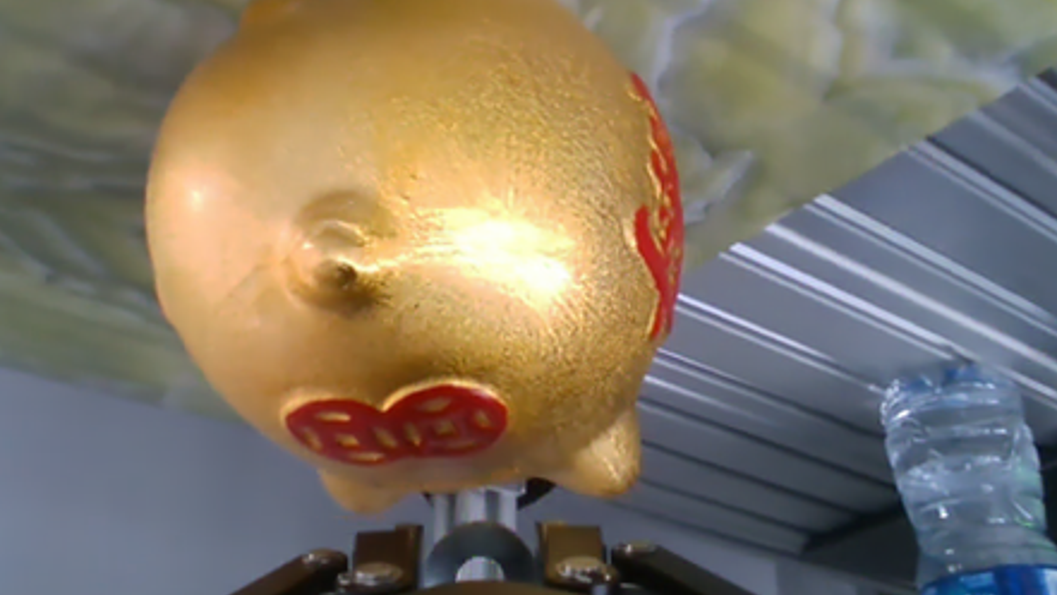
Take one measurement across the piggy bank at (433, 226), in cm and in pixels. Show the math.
True size ≈ 12.4 cm
Endpoints: (148, 244), (679, 211)
Size in pixels = √((679 − 148)² + (244 − 211)²) = 532 px
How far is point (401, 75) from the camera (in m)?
0.221
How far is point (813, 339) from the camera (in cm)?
46.3
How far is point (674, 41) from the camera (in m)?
0.308
